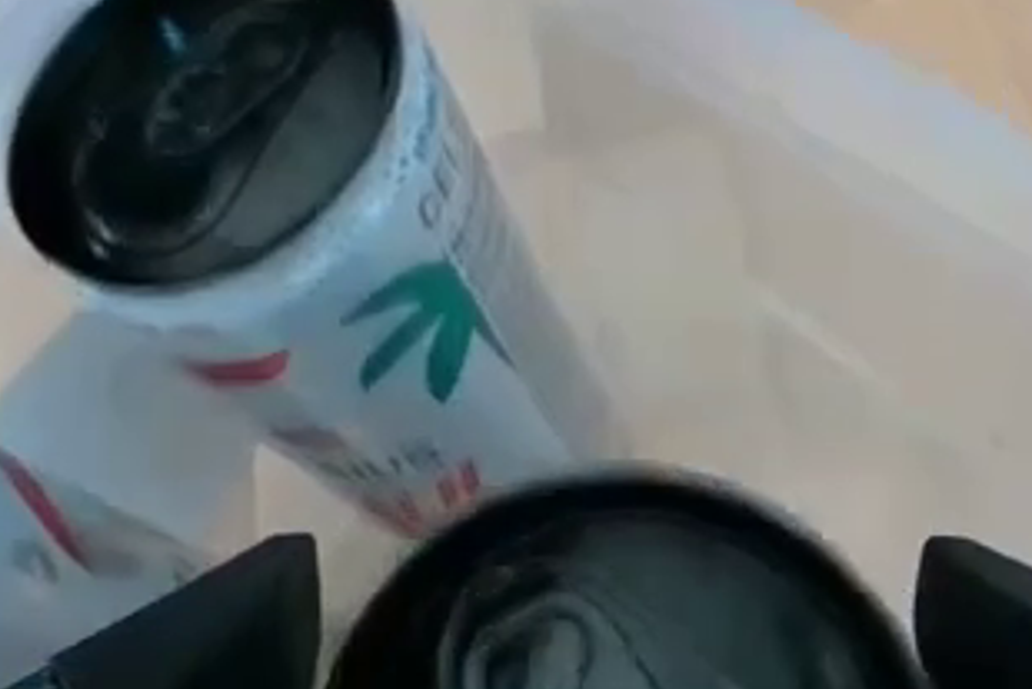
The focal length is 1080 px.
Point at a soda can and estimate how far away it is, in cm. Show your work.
Location: (251, 174)
Endpoints: (140, 325), (480, 157)
Size in the image = √((480 − 140)² + (325 − 157)²) = 379 px
Actual size ≈ 4.7 cm
Distance from the camera = focal length × actual size / size in the image = 1080 × 4.7 / 379 = 13.4 cm
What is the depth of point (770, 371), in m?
0.267
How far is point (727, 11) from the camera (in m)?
0.310
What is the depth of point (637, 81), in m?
0.310
